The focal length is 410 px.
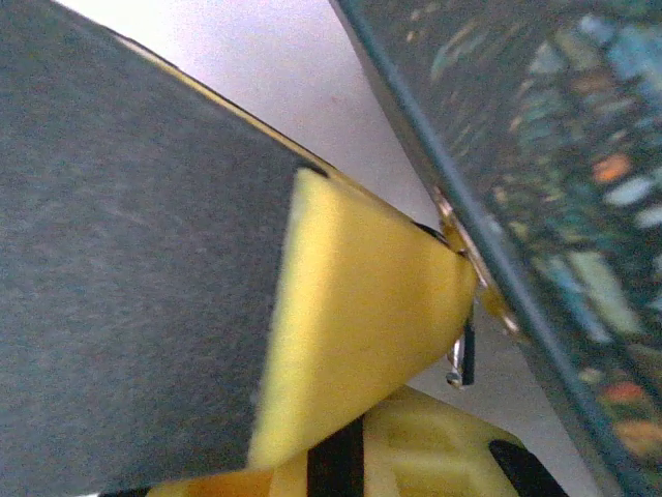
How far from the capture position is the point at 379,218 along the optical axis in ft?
0.146

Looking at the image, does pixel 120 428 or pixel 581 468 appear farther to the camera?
pixel 581 468

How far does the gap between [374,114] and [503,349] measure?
78 millimetres

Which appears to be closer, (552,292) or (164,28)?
(552,292)

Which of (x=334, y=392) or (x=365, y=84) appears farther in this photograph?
(x=365, y=84)

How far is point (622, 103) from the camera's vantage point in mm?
41

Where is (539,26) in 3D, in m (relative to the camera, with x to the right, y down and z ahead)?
(0.023, -0.024, 0.044)

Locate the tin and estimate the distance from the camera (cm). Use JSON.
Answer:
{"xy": [559, 155], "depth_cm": 4.2}

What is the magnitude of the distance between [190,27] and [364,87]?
0.078 m

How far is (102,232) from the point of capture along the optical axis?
1.51 inches

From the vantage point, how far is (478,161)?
4.7 centimetres

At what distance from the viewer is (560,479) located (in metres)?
0.099

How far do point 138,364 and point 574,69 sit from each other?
5.5cm

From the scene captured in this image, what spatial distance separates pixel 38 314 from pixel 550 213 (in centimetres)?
5.2

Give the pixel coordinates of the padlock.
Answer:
(464, 360)

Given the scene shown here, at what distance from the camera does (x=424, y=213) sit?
118 millimetres

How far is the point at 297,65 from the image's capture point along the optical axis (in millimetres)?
138

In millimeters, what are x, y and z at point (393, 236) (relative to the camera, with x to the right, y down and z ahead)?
(7, -1, 46)

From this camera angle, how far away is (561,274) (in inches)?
1.67
